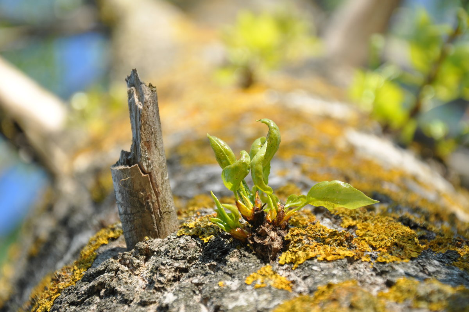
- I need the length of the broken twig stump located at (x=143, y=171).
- 5.1 cm
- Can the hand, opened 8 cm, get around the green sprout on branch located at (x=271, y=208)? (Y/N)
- Y
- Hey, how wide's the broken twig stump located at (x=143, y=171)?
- 1.7 cm
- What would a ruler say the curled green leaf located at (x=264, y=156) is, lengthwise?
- 2.0 cm
